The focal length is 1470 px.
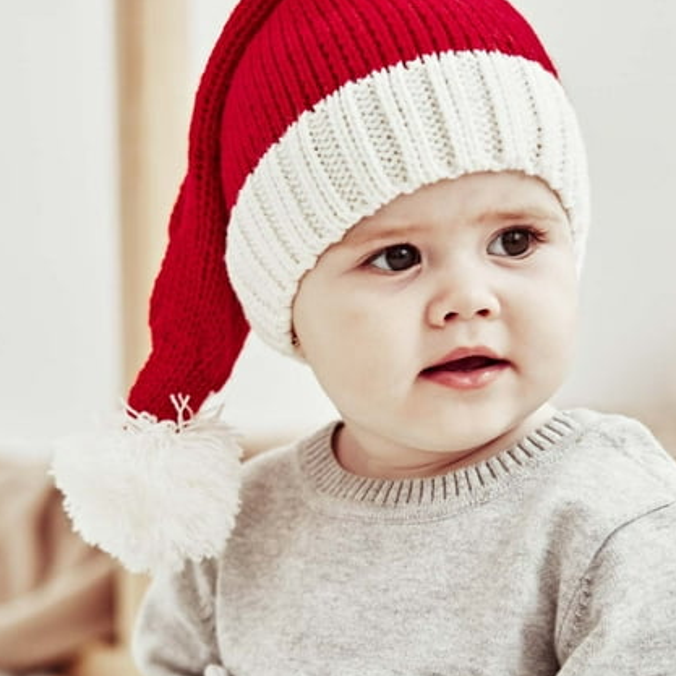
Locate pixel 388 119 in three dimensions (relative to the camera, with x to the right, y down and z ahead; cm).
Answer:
(3, -12, 80)

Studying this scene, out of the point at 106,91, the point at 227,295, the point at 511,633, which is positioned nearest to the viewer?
the point at 511,633

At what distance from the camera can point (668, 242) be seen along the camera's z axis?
2595 mm

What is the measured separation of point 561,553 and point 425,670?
10cm

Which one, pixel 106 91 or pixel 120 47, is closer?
pixel 120 47

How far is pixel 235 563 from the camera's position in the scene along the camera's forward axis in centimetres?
94

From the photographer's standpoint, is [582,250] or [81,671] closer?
[582,250]

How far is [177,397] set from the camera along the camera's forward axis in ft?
3.09

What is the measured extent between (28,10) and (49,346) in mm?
523

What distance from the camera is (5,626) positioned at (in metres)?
1.77

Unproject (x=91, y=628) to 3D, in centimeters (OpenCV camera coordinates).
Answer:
(-30, 35, 179)

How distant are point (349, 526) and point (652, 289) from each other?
1.82 m

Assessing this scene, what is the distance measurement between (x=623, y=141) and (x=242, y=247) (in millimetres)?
1722

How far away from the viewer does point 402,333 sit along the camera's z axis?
80cm

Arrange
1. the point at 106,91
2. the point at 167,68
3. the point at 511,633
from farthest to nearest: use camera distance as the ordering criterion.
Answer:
the point at 106,91 > the point at 167,68 > the point at 511,633

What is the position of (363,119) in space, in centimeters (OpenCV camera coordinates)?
(1, -12, 80)

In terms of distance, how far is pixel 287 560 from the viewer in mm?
904

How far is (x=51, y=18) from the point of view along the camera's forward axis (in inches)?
89.2

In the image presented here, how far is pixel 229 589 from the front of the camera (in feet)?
3.08

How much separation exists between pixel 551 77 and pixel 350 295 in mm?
173

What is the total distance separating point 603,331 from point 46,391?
3.12 ft

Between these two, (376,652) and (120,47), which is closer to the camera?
(376,652)

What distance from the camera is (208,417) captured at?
94 centimetres
